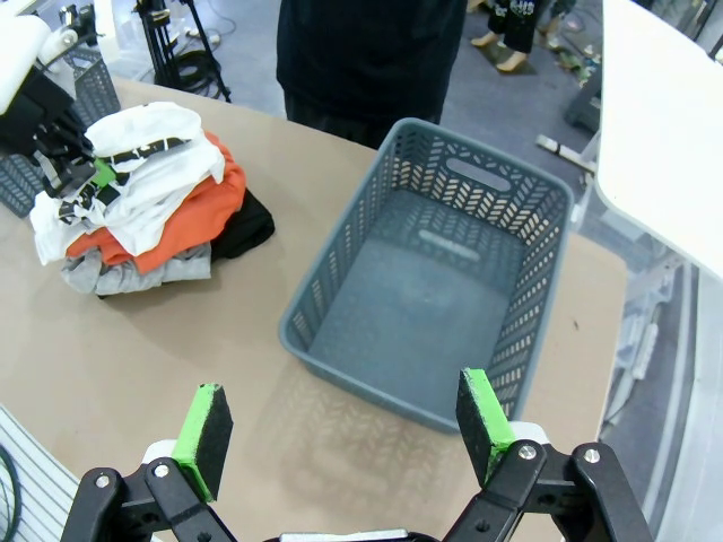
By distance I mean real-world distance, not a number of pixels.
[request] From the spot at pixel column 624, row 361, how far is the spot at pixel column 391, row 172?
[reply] 51.6 inches
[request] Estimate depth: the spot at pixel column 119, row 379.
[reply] 17.1 inches
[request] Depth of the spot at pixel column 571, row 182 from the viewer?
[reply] 68.0 inches
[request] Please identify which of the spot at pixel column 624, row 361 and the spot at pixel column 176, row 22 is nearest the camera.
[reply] the spot at pixel column 624, row 361
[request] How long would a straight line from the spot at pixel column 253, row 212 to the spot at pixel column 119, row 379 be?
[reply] 10.6 inches
